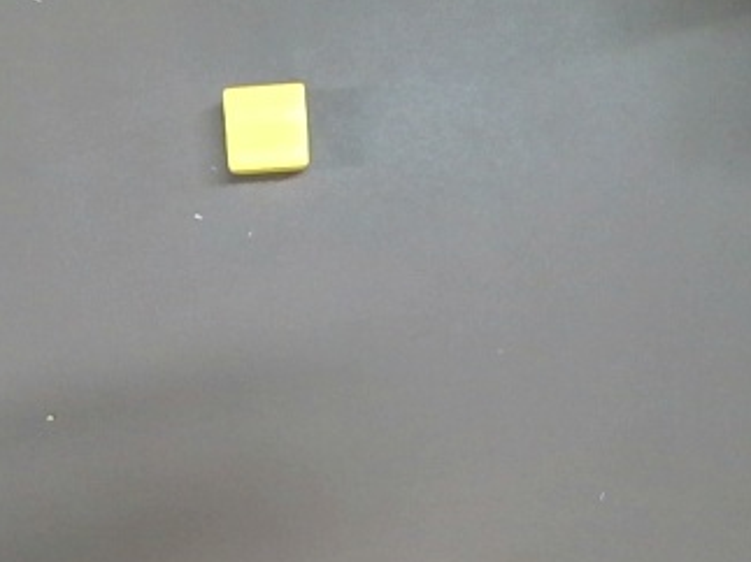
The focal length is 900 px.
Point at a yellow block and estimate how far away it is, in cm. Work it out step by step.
Position in the image: (263, 119)
Endpoints: (263, 87), (269, 173)
Size in the image = √((269 − 263)² + (173 − 87)²) = 86 px
Real size ≈ 5.1 cm
Depth = focal length × real size ÷ size in the image = 900 × 5.1 ÷ 86 = 53.4 cm
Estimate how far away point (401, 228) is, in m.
0.60
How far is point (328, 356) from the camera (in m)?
0.62
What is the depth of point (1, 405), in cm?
62.7
